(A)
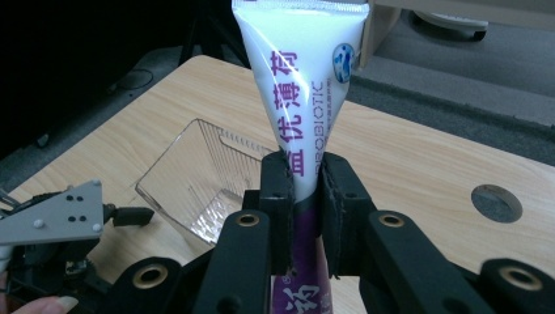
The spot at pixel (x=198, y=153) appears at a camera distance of 0.303 m.
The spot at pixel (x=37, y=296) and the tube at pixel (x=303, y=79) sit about 0.262 m from each other.
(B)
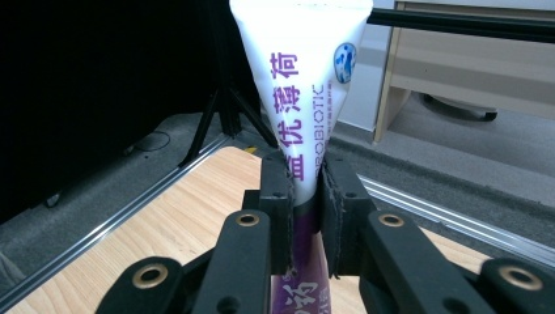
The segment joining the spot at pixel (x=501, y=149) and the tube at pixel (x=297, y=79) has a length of 1.685 m.
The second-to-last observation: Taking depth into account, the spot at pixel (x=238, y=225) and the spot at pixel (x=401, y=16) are 2.057 m apart.
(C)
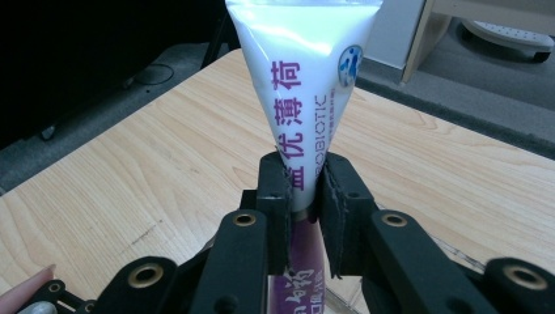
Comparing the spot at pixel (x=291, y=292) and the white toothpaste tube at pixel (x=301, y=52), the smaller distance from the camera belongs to the white toothpaste tube at pixel (x=301, y=52).
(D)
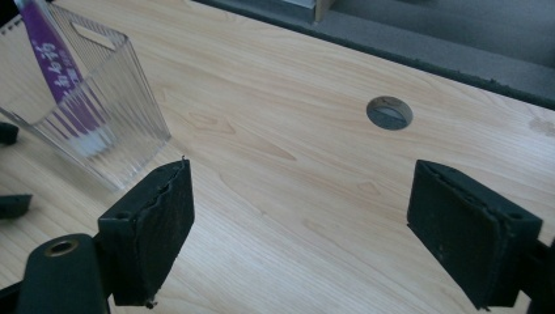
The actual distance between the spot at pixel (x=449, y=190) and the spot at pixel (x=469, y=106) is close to 0.298 m.
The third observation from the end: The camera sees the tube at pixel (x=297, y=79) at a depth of 0.080 m.
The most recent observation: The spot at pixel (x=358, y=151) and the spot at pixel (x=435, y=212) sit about 0.207 m from each other.
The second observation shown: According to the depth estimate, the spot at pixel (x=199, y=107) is 1.820 m from the camera.
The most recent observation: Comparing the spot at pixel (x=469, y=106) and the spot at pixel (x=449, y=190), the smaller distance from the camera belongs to the spot at pixel (x=449, y=190).
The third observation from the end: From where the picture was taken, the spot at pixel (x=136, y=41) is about 1.330 m away.
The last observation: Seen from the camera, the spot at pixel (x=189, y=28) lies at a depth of 0.409 m.
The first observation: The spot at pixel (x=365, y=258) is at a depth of 0.075 m.
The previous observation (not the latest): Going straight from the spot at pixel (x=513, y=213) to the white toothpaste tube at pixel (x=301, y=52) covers 0.258 m.
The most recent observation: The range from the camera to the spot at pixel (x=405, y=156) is 0.281 m.
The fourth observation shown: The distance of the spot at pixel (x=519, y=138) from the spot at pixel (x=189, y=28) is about 0.428 m.
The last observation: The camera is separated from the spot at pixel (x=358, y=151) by 0.286 m.
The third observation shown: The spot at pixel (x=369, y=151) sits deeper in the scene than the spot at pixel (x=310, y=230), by 0.188 m.
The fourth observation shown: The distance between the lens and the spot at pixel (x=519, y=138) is 0.290 m.
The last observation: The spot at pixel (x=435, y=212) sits 0.083 m from the camera.
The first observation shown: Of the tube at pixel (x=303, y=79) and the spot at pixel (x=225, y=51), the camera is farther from the spot at pixel (x=225, y=51).
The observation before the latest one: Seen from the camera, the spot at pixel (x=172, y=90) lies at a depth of 0.372 m.
